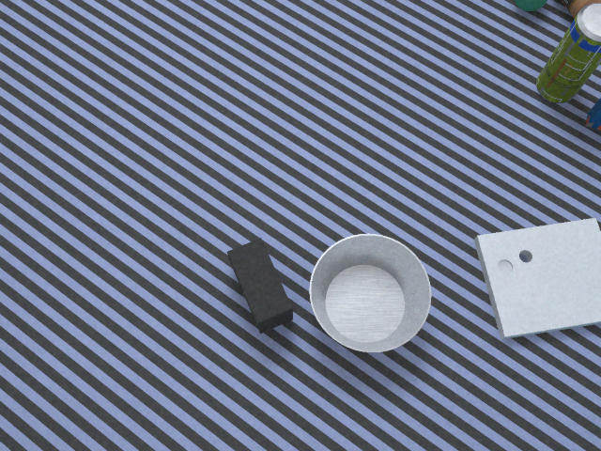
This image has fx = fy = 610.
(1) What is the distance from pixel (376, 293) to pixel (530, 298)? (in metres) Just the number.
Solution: 0.173
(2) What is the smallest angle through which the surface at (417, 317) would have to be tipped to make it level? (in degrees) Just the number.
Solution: 72
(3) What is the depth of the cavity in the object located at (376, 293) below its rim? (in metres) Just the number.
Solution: 0.055
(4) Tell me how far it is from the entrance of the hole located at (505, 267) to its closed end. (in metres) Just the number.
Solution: 0.004
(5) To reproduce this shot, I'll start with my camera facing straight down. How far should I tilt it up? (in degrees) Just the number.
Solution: 20
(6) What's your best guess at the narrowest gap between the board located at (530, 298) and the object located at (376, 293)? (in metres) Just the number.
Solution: 0.088
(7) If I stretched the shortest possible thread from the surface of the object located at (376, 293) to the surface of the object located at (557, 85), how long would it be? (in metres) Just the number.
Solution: 0.299
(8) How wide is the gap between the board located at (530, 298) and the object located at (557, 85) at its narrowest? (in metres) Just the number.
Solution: 0.163
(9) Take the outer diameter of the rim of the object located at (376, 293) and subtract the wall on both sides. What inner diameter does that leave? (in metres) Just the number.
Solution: 0.126
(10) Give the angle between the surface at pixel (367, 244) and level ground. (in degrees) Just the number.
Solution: 72
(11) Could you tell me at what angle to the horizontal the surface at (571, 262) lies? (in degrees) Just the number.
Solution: 0
